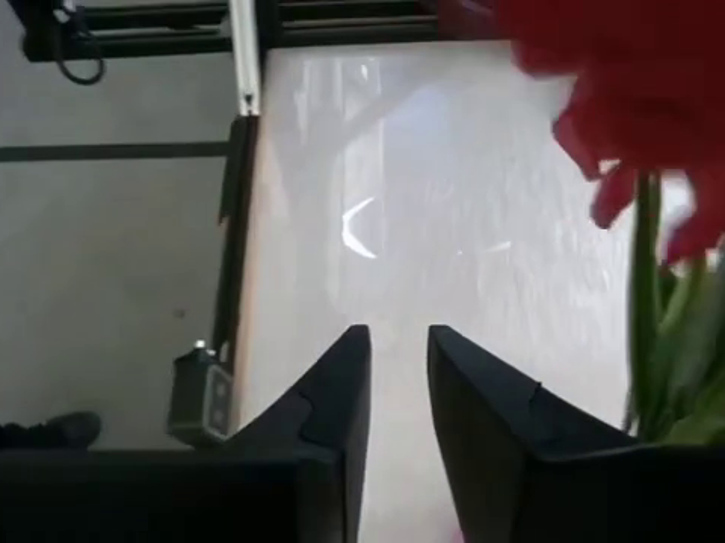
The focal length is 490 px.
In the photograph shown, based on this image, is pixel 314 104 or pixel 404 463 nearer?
pixel 404 463

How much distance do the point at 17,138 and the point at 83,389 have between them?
1028 millimetres

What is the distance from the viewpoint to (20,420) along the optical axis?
1175mm

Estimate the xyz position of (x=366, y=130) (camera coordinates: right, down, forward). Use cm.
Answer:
(0.4, -14.8, 51.4)

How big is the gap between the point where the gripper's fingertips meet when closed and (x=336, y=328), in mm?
288

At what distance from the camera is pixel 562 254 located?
1.398ft

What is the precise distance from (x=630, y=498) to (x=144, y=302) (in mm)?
1425

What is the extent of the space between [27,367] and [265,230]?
113.8 cm

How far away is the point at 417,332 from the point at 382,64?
0.344 metres

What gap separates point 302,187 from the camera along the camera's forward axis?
1.555ft

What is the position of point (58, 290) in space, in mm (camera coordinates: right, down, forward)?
(-842, 52, 1357)

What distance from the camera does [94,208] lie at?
1.505 m

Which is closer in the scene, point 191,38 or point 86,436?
point 191,38

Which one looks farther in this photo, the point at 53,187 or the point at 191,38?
the point at 53,187

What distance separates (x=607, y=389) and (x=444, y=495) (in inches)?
5.71

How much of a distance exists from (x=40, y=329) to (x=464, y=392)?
1503 mm

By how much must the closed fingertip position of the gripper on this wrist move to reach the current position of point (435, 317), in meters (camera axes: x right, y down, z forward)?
(0.048, 0.019, 0.288)

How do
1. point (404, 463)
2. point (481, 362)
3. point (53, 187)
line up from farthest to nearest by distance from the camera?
point (53, 187) > point (404, 463) > point (481, 362)

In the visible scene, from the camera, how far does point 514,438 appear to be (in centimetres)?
6.4

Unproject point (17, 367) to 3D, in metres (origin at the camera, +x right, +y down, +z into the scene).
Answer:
(-0.878, 0.244, 1.247)

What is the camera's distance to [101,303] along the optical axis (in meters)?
1.332

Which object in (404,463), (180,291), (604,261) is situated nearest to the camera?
(404,463)

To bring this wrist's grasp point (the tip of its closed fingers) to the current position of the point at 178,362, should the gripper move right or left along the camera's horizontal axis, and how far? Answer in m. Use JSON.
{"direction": "left", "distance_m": 0.133}

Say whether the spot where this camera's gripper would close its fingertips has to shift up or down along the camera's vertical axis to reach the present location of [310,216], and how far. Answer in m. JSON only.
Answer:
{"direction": "up", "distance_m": 0.069}

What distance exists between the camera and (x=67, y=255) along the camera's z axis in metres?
1.417

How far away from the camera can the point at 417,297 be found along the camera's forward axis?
1.334ft

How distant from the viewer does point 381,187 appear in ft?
1.547
